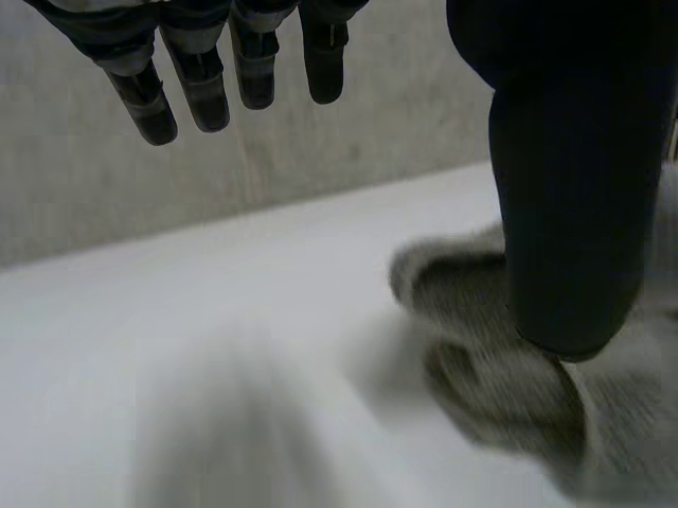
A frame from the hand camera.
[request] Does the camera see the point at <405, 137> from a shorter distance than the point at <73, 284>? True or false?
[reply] False
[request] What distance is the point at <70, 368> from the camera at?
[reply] Roughly 34.5 centimetres
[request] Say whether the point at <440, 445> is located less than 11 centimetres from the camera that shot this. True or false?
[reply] False
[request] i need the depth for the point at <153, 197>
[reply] Roughly 65.9 centimetres
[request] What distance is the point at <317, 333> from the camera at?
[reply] Roughly 37.7 centimetres
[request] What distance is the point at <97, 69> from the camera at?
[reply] Roughly 57.8 centimetres
